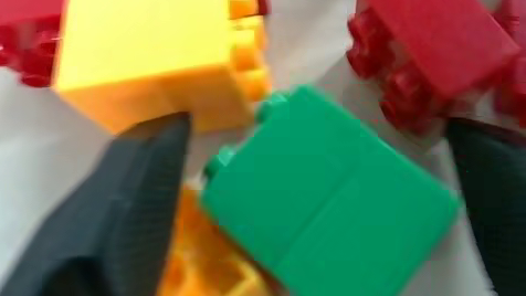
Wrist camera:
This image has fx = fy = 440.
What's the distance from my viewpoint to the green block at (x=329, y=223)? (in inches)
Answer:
The camera is 3.2 in from the green block at (x=329, y=223).
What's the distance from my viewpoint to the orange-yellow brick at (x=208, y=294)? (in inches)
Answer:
The camera is 3.3 in from the orange-yellow brick at (x=208, y=294).
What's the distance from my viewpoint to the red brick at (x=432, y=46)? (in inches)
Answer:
The camera is 3.6 in from the red brick at (x=432, y=46).
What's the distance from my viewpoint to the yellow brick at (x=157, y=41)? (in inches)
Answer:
The camera is 3.6 in from the yellow brick at (x=157, y=41).
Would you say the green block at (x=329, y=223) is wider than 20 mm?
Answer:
Yep.
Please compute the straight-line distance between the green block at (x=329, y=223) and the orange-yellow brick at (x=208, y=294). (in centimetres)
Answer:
Roughly 2.8 cm.
